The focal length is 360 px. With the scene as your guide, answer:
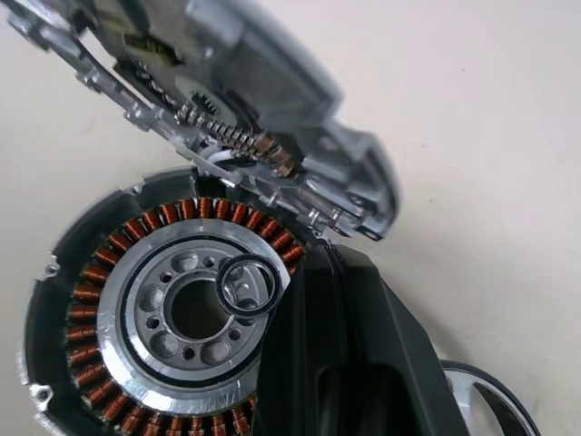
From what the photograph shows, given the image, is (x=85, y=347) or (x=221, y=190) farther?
(x=221, y=190)

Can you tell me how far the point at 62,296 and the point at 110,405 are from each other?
0.118 feet

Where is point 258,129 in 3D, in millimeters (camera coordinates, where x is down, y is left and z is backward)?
(-19, 6, -77)

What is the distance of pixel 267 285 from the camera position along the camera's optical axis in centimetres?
12.1

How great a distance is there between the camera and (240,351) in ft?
0.36

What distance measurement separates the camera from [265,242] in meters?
0.13

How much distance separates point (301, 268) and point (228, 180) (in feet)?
0.16

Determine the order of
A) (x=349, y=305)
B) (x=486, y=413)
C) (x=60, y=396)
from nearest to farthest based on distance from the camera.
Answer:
1. (x=349, y=305)
2. (x=60, y=396)
3. (x=486, y=413)

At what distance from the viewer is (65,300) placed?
111mm

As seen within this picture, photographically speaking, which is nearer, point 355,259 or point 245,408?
point 355,259

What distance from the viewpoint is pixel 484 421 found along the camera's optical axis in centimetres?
11.8

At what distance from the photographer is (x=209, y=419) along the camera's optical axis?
0.346 ft

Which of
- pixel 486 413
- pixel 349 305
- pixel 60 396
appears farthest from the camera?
pixel 486 413

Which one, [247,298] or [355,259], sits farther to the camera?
[247,298]

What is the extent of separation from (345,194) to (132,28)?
0.05 meters

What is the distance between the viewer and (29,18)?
78 mm

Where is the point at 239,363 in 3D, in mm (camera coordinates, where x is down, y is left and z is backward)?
(45, 14, -110)

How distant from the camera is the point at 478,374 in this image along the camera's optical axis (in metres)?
0.11

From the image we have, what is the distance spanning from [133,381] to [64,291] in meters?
0.04

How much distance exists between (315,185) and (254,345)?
0.06 meters

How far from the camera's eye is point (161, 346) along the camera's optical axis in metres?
0.11

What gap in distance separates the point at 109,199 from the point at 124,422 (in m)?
0.07

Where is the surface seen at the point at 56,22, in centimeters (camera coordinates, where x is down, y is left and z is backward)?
(-4.0, 4.7, -7.2)
